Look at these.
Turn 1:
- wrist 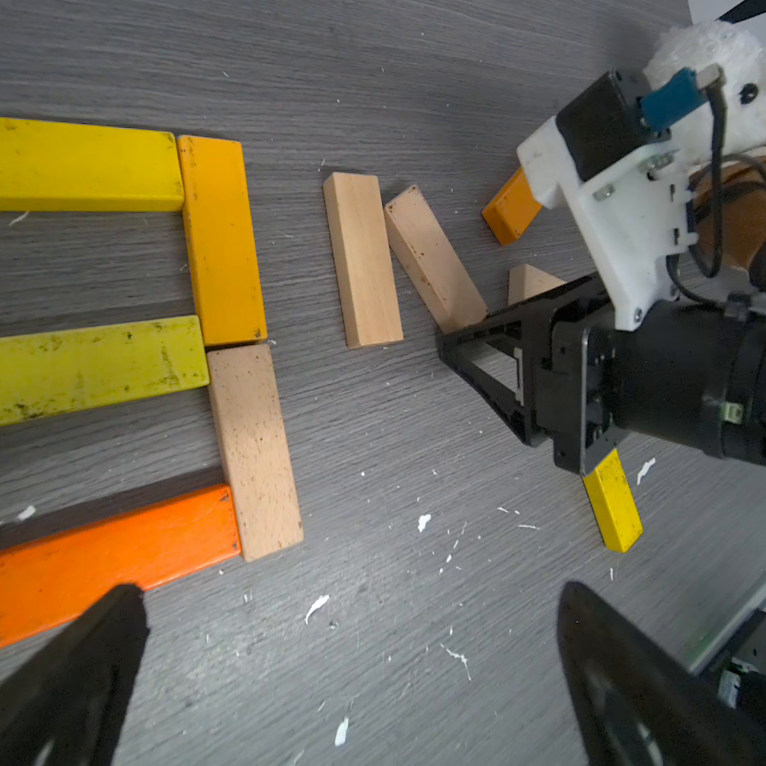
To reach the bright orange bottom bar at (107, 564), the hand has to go left.
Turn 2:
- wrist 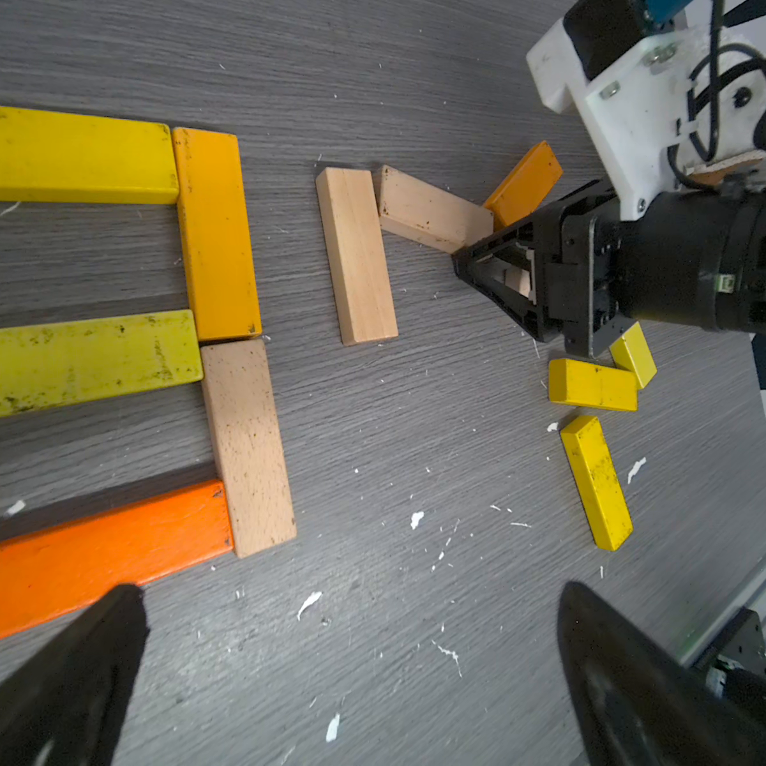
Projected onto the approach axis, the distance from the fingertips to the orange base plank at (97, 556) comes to five centimetres.
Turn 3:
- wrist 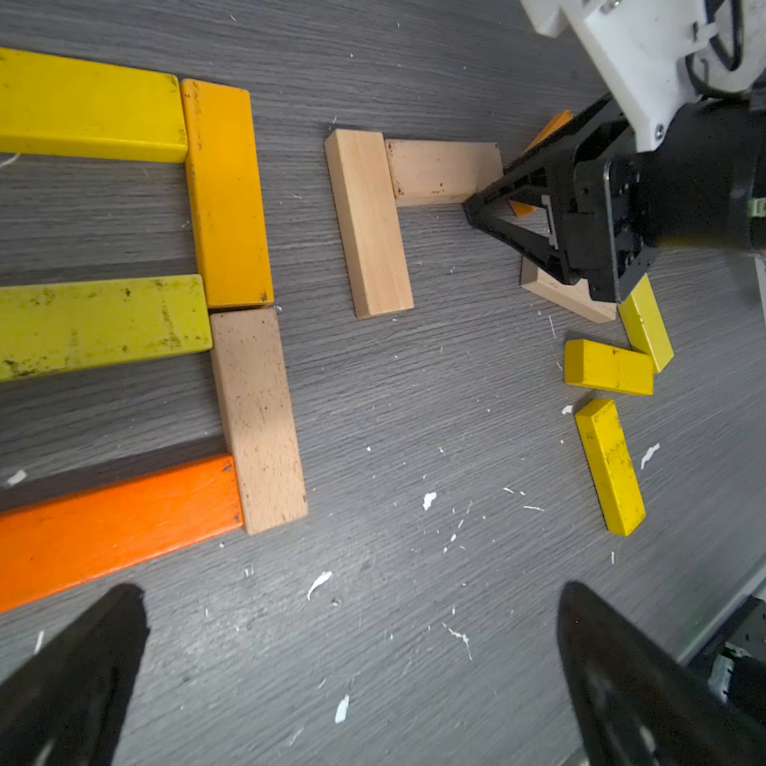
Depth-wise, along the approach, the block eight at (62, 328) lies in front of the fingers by eight centimetres.
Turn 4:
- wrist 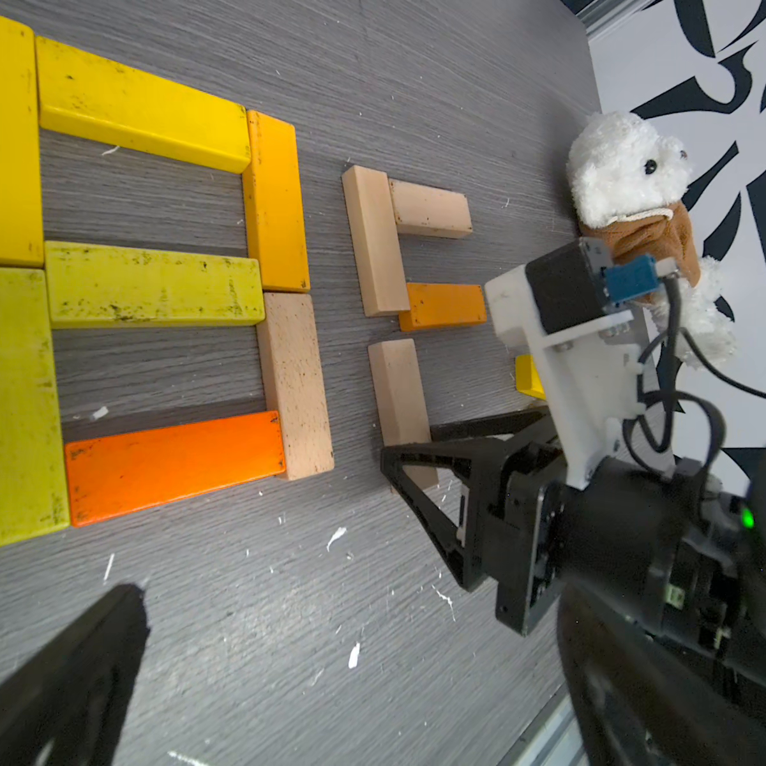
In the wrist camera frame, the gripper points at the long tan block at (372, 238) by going up.
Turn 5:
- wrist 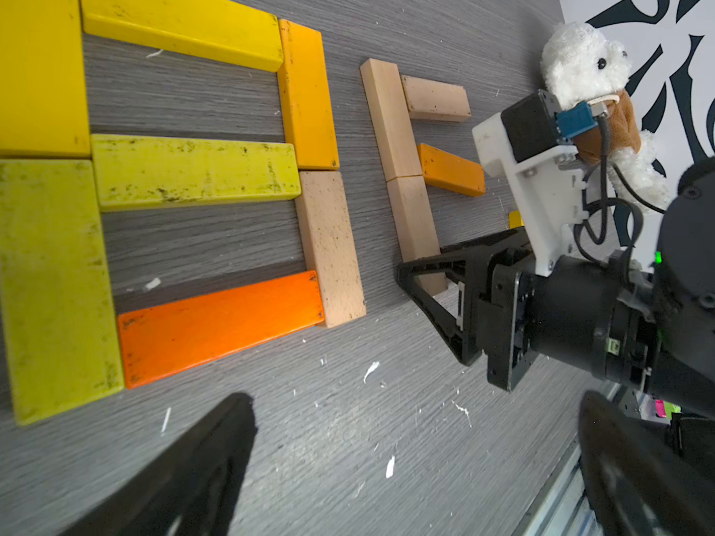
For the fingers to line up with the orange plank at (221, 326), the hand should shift nine centimetres left.
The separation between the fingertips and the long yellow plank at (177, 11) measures twenty-one centimetres.
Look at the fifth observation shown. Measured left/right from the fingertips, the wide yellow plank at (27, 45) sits fifteen centimetres left.
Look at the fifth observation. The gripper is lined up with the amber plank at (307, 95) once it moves six centimetres left and six centimetres up.
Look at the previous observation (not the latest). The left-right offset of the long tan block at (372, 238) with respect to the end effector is two centimetres right.
